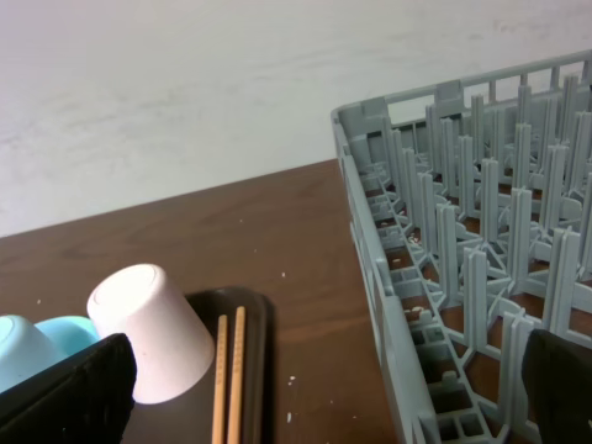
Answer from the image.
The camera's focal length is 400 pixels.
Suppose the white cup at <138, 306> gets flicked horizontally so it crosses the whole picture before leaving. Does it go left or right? Right.
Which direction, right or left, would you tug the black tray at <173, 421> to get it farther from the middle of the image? Left.
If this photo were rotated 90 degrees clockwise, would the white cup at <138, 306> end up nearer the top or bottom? Top.
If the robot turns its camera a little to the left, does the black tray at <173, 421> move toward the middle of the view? Yes.
